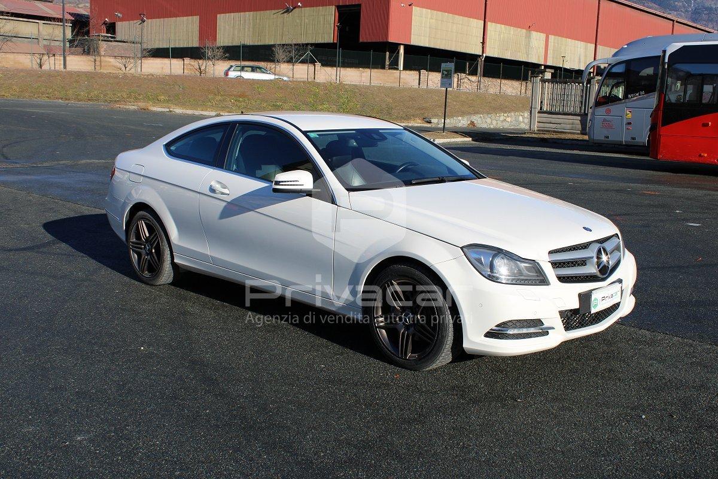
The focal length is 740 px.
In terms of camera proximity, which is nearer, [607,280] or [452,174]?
[607,280]

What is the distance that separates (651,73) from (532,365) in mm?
20510

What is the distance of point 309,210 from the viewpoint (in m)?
5.07

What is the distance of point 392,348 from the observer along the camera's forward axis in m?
4.69

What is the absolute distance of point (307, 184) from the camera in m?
4.97

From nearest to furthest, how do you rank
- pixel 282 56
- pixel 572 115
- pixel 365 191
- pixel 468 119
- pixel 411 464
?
pixel 411 464, pixel 365 191, pixel 572 115, pixel 468 119, pixel 282 56

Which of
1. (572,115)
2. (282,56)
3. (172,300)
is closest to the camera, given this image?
(172,300)

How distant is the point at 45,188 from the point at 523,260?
9.31 metres

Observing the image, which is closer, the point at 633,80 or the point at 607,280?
the point at 607,280

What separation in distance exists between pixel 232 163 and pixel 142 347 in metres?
1.61

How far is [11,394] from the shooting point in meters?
4.21

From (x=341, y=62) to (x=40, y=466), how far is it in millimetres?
53381

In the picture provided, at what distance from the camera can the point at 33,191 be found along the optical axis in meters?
11.2

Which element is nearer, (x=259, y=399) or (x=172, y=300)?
(x=259, y=399)

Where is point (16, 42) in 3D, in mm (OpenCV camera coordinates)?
(-34020, -19521, 73125)

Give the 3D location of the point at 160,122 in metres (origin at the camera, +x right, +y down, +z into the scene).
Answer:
(-7.52, -4.42, 27.83)

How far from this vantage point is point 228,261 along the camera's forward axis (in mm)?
5652

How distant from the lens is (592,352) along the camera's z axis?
4965mm

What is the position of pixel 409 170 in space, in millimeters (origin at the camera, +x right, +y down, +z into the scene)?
(386, -527, 5617)

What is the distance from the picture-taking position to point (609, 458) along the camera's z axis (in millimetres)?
3547

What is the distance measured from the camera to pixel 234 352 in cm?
492

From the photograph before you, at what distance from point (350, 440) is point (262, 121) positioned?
2908 mm

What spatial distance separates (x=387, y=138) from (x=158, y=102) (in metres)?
36.9
